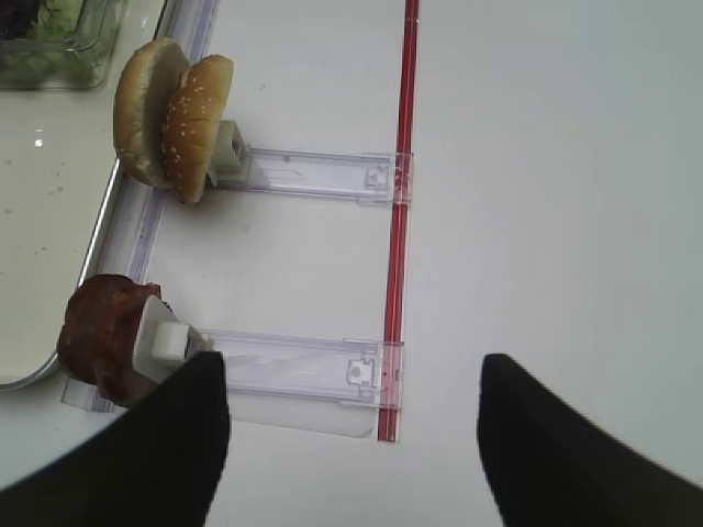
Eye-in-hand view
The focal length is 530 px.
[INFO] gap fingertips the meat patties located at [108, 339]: 18.2 cm
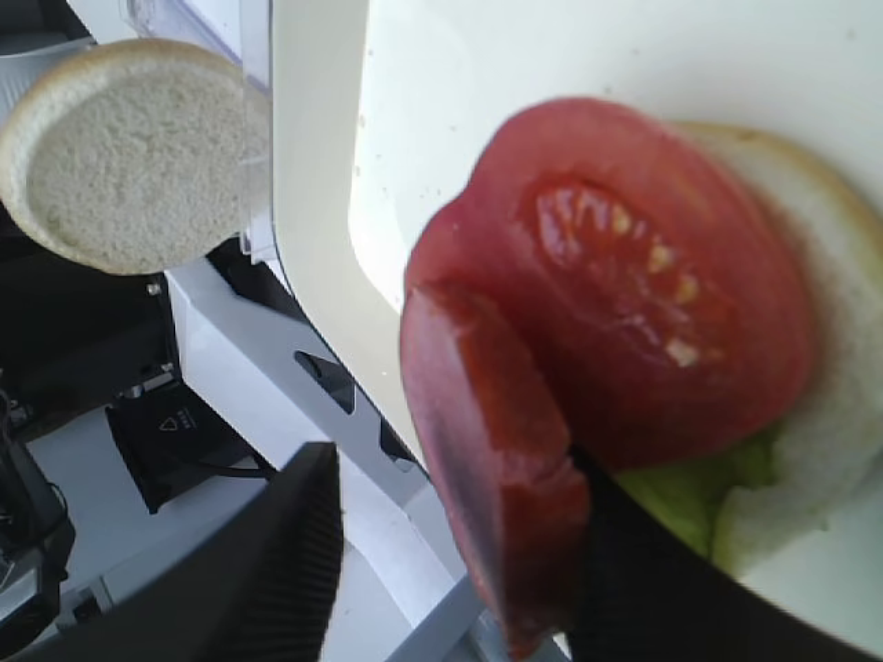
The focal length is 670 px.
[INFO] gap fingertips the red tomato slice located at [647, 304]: 4.9 cm
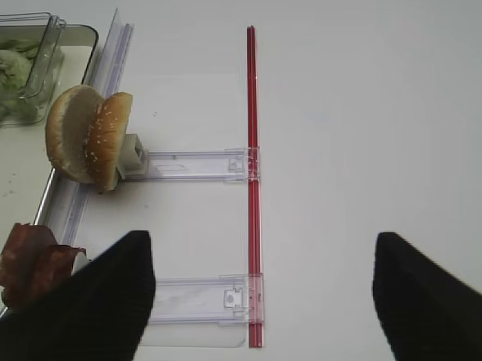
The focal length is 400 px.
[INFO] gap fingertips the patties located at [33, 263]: 24.0 cm
